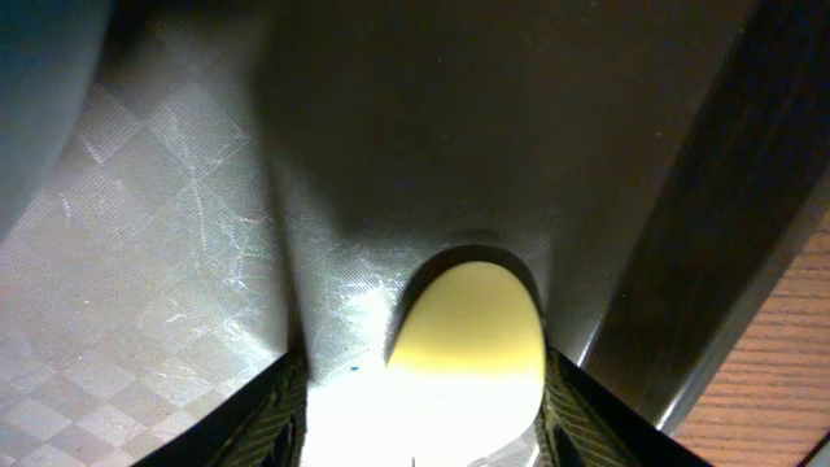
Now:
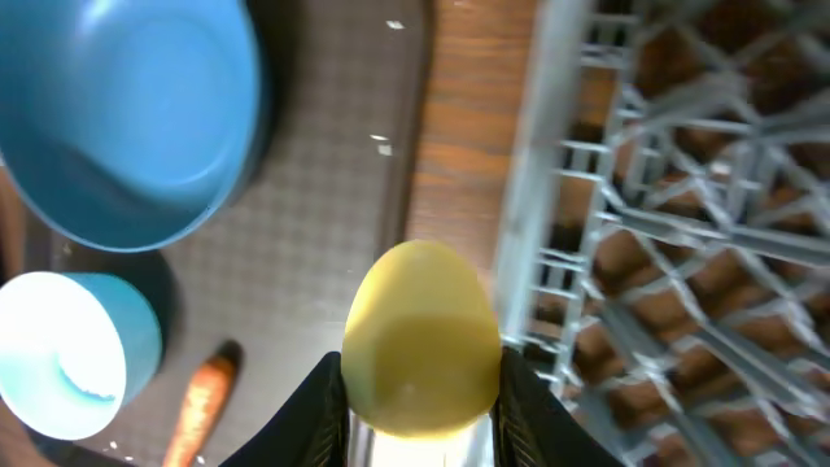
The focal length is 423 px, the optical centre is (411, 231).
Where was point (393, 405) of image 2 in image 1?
moved
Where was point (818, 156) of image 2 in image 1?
out of view
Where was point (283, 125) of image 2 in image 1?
out of view
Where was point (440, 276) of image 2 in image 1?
moved
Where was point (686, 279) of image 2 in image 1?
out of view
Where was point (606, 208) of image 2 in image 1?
out of view
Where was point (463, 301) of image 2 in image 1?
moved
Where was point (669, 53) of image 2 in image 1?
out of view
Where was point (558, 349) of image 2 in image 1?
out of view
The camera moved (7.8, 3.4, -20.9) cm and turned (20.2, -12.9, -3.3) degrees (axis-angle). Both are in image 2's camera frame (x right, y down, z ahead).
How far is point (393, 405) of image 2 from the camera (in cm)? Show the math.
Same point in image 1: it moved, so can't triangulate
Depth ≈ 8.4 cm
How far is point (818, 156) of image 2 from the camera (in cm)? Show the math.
Same point in image 1: out of view, so can't triangulate
Depth ≈ 20.9 cm
